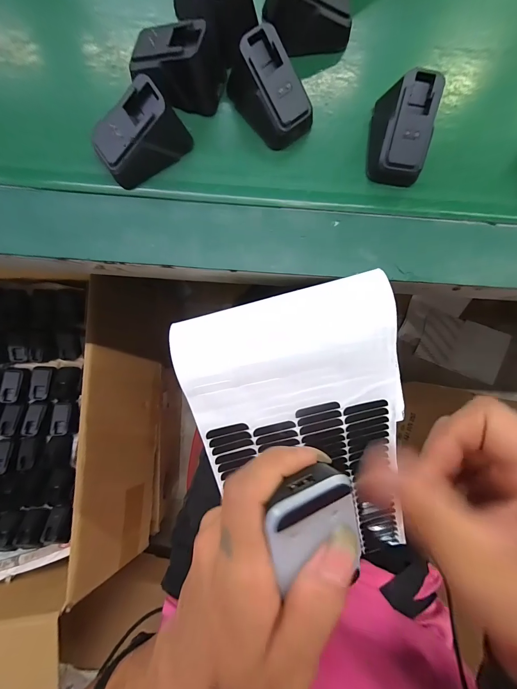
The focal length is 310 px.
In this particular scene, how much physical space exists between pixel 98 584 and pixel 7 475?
0.866 ft

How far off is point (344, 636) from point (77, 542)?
0.463 metres

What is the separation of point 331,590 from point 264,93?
0.304 meters

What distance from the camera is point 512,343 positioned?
987 millimetres

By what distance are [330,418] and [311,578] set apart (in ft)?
0.467

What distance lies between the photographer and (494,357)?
0.957 meters

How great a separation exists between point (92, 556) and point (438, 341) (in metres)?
1.044

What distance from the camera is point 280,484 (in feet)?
0.445

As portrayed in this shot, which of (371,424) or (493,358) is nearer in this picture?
(371,424)

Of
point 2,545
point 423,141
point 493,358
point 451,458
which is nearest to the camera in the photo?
point 451,458

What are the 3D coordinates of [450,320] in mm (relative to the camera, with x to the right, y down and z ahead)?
(607, -77, 973)

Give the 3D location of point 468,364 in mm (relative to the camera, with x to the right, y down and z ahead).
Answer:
(666, 64, 972)

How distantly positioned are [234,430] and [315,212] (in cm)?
19.2

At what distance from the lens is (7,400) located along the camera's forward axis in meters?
0.575

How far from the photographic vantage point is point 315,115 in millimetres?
253

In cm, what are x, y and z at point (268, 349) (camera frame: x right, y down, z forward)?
(0.8, 0.4, 23.2)

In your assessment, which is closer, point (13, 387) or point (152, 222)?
point (152, 222)

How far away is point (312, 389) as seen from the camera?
248mm

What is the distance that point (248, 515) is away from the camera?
12.7 centimetres

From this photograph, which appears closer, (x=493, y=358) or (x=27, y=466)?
(x=27, y=466)

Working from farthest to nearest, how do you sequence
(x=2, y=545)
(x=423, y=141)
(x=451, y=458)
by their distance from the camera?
1. (x=2, y=545)
2. (x=423, y=141)
3. (x=451, y=458)

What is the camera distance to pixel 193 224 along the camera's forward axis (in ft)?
0.791

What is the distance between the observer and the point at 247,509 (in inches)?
5.04
